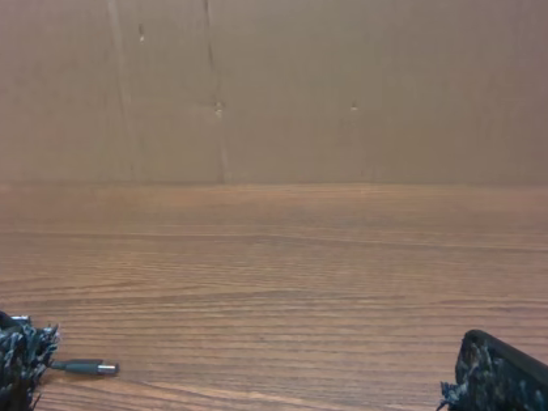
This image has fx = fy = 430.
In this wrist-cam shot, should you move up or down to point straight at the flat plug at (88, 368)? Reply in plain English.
Needs to go down.
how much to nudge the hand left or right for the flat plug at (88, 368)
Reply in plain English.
Maybe 13.0 cm to the left.
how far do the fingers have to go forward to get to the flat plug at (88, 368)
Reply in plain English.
17.1 cm ahead.
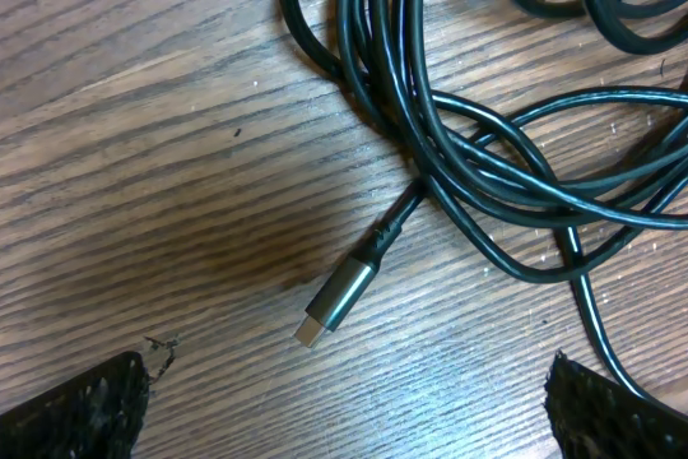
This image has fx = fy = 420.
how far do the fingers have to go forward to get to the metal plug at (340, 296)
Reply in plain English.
2.4 cm ahead.
